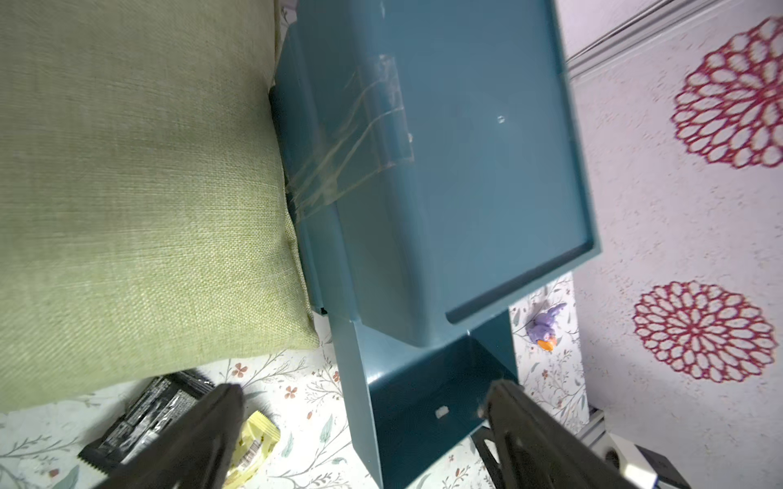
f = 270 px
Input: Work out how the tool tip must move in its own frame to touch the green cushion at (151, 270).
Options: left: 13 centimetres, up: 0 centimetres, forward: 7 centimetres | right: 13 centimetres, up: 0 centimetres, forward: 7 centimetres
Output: left: 13 centimetres, up: 0 centimetres, forward: 7 centimetres
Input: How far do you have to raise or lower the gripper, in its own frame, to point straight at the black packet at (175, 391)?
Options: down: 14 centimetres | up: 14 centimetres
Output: down: 14 centimetres
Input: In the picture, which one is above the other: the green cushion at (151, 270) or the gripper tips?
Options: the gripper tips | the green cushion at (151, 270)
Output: the green cushion at (151, 270)
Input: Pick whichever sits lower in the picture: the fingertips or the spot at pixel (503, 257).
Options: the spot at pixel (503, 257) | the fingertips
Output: the fingertips
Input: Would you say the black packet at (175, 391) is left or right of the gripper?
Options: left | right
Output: left
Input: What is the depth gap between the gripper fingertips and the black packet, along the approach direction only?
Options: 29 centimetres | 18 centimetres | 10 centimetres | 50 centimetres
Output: 10 centimetres
